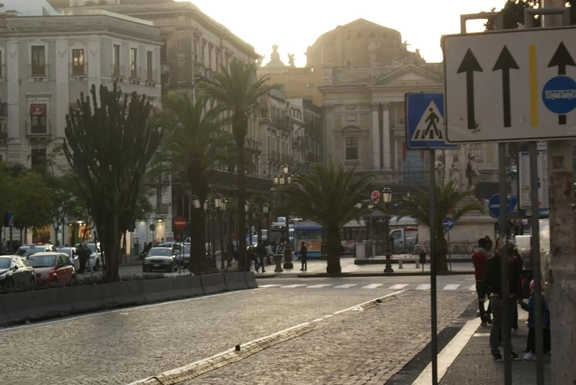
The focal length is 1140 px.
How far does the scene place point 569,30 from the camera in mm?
7428

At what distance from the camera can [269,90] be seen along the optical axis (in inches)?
2037

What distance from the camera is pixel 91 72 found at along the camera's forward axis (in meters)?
79.5

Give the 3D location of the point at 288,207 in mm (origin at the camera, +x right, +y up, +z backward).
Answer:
(15, -695, -53885)

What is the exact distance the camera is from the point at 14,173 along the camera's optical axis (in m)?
68.7

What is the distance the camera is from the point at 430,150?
454 inches

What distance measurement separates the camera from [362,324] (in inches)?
837

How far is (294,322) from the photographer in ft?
71.0

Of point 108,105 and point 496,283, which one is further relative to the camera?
point 108,105

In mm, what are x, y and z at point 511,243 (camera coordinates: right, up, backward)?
(3426, -775, -17547)

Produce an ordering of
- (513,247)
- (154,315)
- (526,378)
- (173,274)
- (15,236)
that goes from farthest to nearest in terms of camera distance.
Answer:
1. (15,236)
2. (173,274)
3. (154,315)
4. (513,247)
5. (526,378)

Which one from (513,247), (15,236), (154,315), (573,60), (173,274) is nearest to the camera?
(573,60)

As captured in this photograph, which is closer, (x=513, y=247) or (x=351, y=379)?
(x=351, y=379)

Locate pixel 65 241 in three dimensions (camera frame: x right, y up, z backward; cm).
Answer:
(-1494, -332, -7667)

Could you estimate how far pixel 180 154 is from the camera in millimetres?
52997

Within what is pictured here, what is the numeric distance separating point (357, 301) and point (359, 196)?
2467 cm

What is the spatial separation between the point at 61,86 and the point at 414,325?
6204 cm

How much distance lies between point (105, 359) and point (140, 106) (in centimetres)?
1911

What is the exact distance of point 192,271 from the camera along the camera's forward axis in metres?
48.3

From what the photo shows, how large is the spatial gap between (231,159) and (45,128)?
2915cm

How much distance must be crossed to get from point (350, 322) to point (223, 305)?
5.74 metres

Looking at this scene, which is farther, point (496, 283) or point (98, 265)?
point (98, 265)

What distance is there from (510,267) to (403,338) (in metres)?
3.60
